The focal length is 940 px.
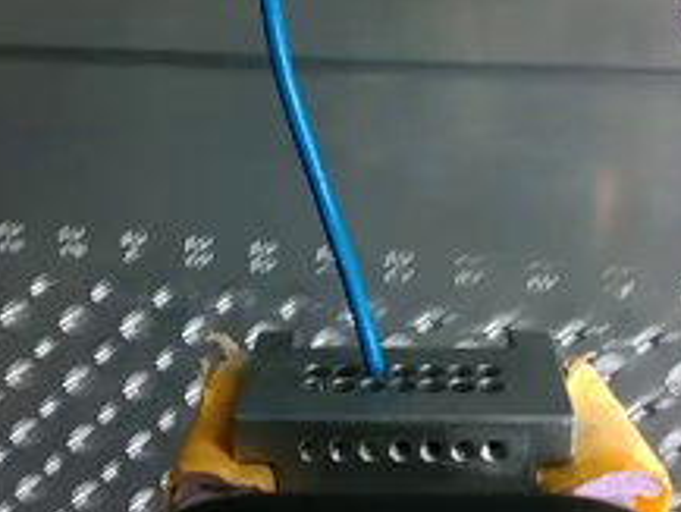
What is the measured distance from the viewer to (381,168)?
0.848 ft

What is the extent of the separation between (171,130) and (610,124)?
0.121m

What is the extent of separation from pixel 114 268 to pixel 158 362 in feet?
0.103

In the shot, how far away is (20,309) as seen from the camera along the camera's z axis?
0.298 meters

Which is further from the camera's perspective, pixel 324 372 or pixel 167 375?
pixel 167 375

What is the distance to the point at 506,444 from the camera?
0.115 metres

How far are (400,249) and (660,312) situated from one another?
0.072 meters

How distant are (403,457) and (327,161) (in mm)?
155

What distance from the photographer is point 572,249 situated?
0.250 metres

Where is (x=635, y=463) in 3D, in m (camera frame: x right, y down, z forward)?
(0.036, 0.026, 0.115)

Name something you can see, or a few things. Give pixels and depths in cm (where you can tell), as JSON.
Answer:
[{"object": "blue cable", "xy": [305, 136]}, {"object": "grey connector block", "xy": [403, 394], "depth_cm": 12.0}]

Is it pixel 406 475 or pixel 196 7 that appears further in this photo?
pixel 196 7

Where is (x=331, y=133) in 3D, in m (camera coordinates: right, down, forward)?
(-0.003, -0.034, 0.260)

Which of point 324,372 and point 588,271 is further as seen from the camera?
point 588,271

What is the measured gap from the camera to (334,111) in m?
0.258

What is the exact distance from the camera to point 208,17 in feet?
0.855

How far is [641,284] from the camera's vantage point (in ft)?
0.814

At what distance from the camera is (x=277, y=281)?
27.5cm
